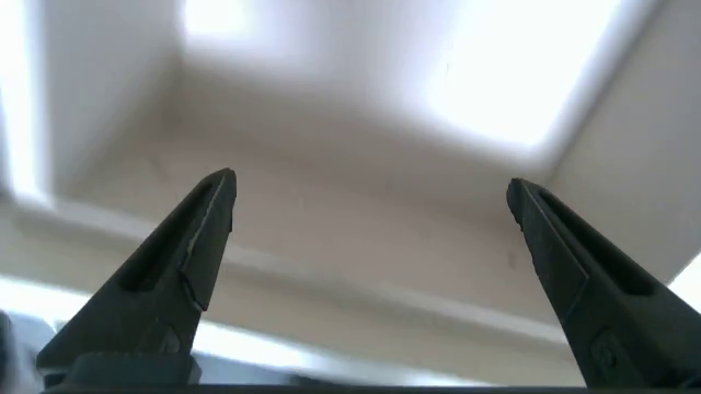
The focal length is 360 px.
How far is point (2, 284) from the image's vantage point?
0.466ft

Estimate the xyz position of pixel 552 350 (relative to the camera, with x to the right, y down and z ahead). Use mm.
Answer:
(118, 90, 204)

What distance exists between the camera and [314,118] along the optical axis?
295mm

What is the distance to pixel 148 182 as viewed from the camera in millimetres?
213

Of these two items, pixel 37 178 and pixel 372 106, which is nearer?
pixel 37 178

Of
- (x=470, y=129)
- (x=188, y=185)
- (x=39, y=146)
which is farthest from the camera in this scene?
(x=470, y=129)

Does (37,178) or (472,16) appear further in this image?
(472,16)

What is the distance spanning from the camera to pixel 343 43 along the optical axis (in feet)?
0.872

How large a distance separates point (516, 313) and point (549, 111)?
168 mm

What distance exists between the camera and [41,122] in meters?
0.155

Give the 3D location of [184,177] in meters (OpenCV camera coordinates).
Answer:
(-0.107, -0.012, 0.231)

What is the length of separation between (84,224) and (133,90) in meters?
0.091

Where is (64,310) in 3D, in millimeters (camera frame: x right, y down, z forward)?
(-120, 48, 148)

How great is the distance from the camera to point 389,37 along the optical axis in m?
0.263

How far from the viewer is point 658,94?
0.713 ft

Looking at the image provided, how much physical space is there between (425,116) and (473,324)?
166 mm

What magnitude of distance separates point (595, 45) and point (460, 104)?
0.102 metres

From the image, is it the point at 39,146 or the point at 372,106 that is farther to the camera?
the point at 372,106

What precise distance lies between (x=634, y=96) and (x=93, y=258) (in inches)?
13.03

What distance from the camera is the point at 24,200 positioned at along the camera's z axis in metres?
0.166

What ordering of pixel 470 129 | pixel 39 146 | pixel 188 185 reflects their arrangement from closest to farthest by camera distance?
pixel 39 146
pixel 188 185
pixel 470 129

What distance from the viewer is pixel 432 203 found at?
0.323 m

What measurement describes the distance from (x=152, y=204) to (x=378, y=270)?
0.131 meters
